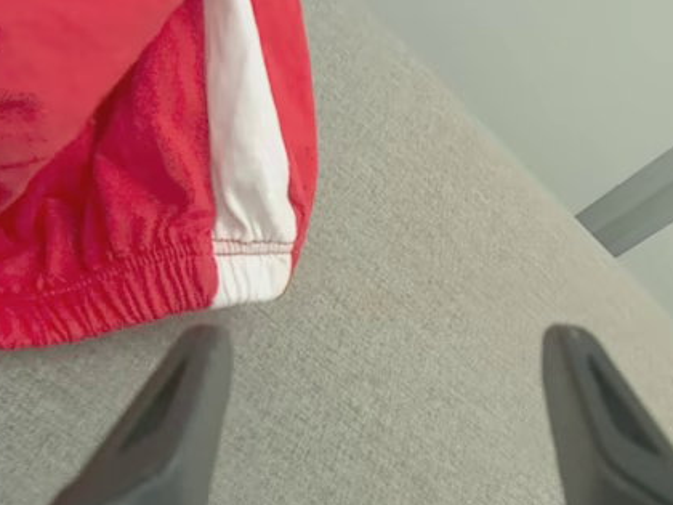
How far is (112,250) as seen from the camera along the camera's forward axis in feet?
0.651

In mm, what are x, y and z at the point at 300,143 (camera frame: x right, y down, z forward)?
(-10, -31, 226)

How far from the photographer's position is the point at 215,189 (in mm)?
205

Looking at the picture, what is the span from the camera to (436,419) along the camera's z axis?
0.276 meters

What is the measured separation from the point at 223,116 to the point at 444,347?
5.62 inches

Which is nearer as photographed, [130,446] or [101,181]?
[130,446]

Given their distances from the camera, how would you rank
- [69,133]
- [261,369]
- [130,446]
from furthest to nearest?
[261,369], [69,133], [130,446]

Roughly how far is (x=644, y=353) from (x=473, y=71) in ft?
1.379

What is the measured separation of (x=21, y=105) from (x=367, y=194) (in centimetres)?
19.0

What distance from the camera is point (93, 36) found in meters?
0.163

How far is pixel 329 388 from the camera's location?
0.821 ft

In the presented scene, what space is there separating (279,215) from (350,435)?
0.080m

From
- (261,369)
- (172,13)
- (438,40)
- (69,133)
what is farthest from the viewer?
(438,40)

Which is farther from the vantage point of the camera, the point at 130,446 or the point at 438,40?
the point at 438,40

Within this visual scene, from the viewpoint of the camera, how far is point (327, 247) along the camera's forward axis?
29.0 centimetres

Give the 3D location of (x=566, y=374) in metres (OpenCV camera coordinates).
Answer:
(0.028, 0.015, 0.094)

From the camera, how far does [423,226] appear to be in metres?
0.344

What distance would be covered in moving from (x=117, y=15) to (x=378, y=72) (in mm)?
257

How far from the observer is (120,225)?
199mm

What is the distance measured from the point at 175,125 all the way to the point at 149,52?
18 mm

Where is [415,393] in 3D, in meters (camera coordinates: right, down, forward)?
(0.029, 0.050, 0.275)

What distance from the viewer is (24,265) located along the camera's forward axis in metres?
0.199

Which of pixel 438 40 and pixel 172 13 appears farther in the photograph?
pixel 438 40
